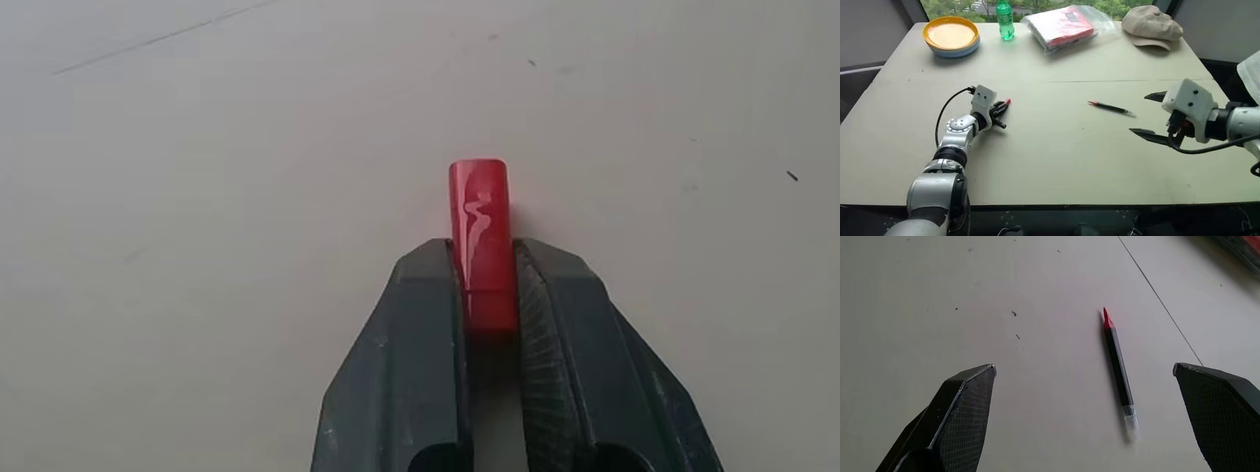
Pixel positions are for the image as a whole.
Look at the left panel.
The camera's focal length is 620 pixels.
Judging from the image, the small red cap @ [481, 236] is about 3 cm long.
The camera is separated from the small red cap @ [481, 236] by 10 cm.
